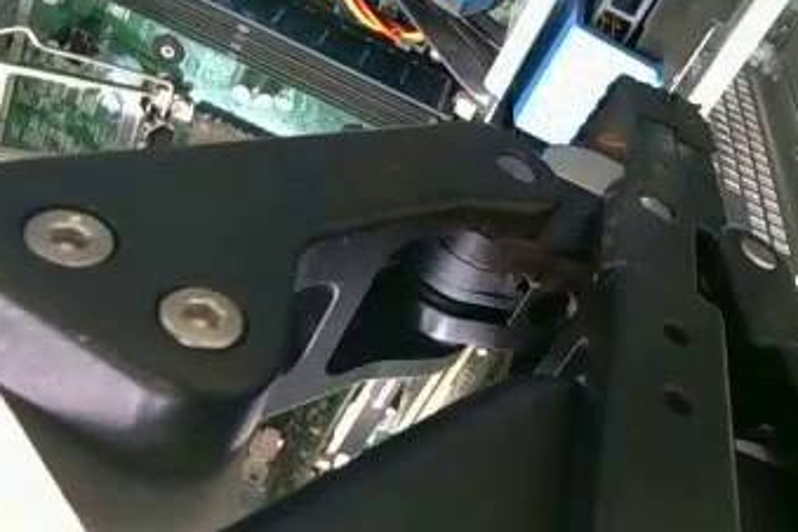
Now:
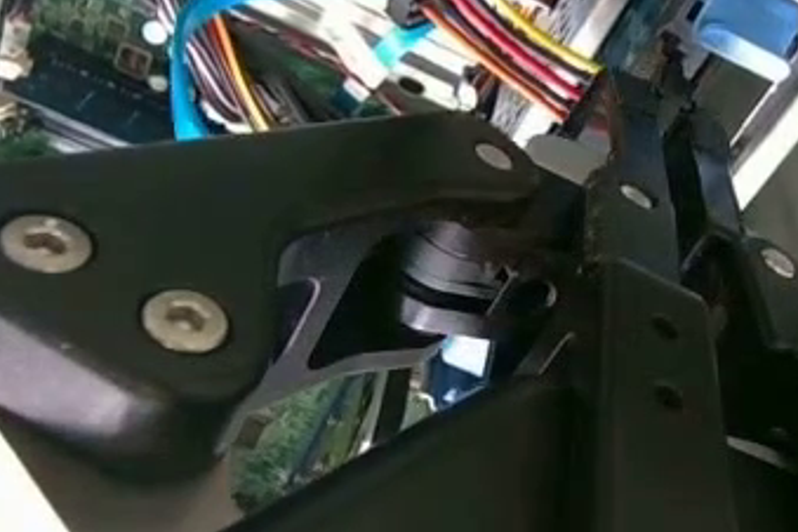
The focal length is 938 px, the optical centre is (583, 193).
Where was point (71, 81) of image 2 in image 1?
out of view
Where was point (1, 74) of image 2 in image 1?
out of view
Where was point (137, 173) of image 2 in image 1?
on the gripper
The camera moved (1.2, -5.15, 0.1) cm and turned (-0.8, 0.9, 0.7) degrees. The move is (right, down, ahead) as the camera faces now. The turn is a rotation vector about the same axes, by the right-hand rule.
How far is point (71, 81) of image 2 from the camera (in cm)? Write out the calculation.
In image 1: out of view, so can't triangulate
Depth ~ 30.3 cm
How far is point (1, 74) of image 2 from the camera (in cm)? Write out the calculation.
In image 1: out of view, so can't triangulate
Depth ~ 29.2 cm
